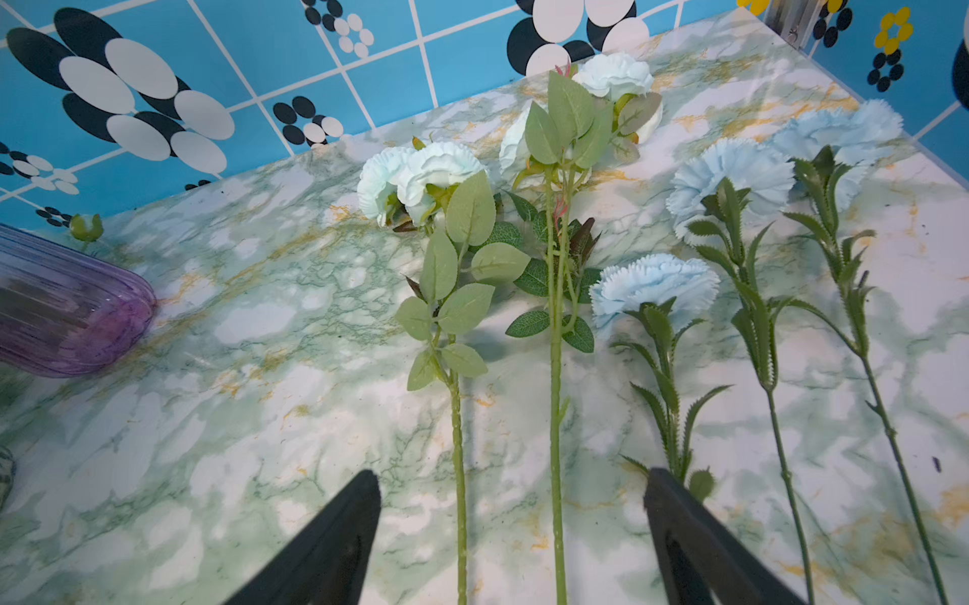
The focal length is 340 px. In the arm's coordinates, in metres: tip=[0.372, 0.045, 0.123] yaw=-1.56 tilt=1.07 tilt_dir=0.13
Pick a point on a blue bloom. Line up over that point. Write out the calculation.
Blue bloom: at (657, 278)
Where the gripper would land: (548, 516)
Error right in the picture ≈ 0.073 m
Error up in the picture ≈ 0.103 m
Picture right, in the arm's axes = (cos(yaw), sin(yaw)) = (cos(-1.56), sin(-1.56)) = (0.011, -1.000)
Picture up, in the arm's axes = (-sin(yaw), cos(yaw)) = (1.000, 0.011)
Move = error right * picture right + error up * picture up = 0.073 * (0.011, -1.000) + 0.103 * (1.000, 0.011) = (0.104, -0.072) m
New position = tip + move = (0.372, 0.045) + (0.104, -0.072) = (0.476, -0.027) m
Distance to move = sqrt(0.104^2 + (-0.072)^2) = 0.126 m
Lined up to begin with (within 0.02 m)? 0.126 >= 0.02, so no
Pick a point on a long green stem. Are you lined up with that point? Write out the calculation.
Long green stem: at (785, 473)
Where the gripper would land: (548, 516)
Error right in the picture ≈ 0.122 m
Error up in the picture ≈ 0.018 m
Picture right, in the arm's axes = (cos(yaw), sin(yaw)) = (cos(-1.56), sin(-1.56)) = (0.011, -1.000)
Picture up, in the arm's axes = (-sin(yaw), cos(yaw)) = (1.000, 0.011)
Move = error right * picture right + error up * picture up = 0.122 * (0.011, -1.000) + 0.018 * (1.000, 0.011) = (0.019, -0.122) m
New position = tip + move = (0.372, 0.045) + (0.019, -0.122) = (0.391, -0.077) m
Distance to move = sqrt(0.019^2 + (-0.122)^2) = 0.123 m
Lined up (within 0.02 m)? 0.123 >= 0.02, so no
